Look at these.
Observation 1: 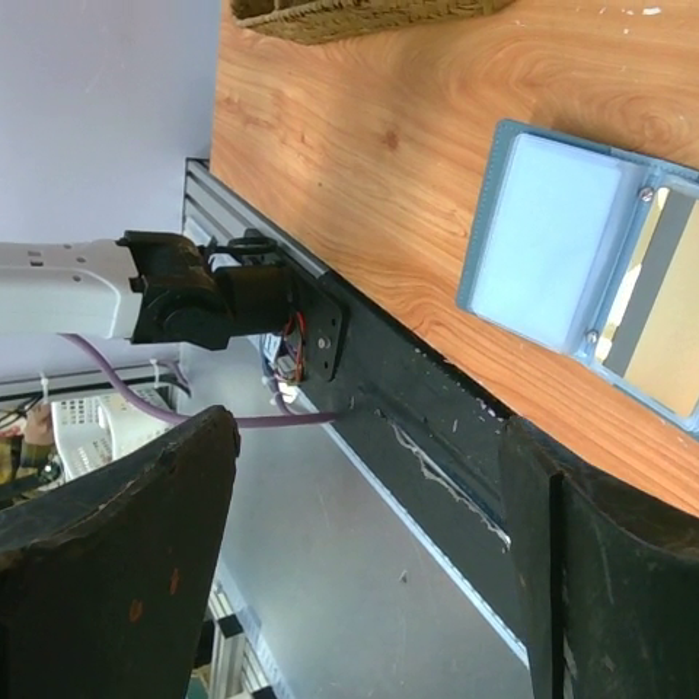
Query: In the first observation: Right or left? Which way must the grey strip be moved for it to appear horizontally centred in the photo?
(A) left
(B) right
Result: (A) left
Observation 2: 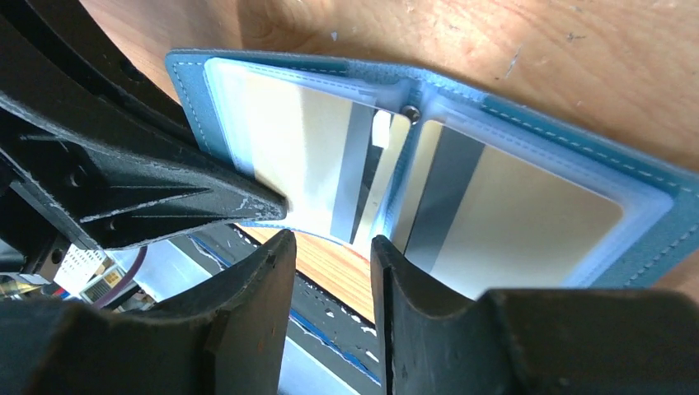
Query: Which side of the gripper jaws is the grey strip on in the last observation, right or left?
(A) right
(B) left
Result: (A) right
